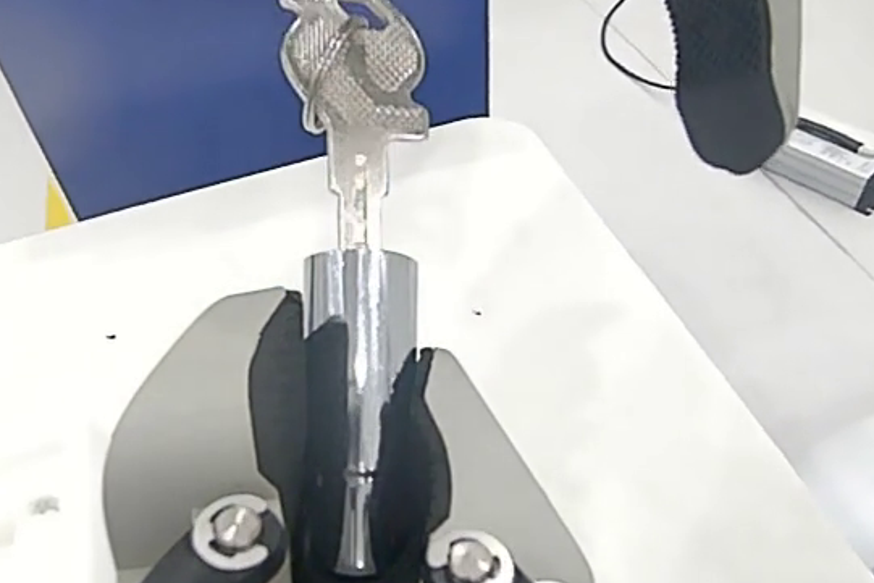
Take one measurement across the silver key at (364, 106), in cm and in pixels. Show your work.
Real size: about 2.1 cm
Edges: (303, 110), (419, 104)
Apparent size = sqrt((419 - 303)^2 + (110 - 104)^2) = 116 px
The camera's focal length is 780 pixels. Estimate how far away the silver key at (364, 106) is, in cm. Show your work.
Distance = focal length * real size / apparent size = 780 * 2.1 / 116 = 14.1 cm
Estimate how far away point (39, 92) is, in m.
0.632
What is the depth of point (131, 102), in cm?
64.9
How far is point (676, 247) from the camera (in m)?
1.373
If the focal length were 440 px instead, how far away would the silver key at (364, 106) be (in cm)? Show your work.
Distance = focal length * real size / apparent size = 440 * 2.1 / 116 = 8.0 cm
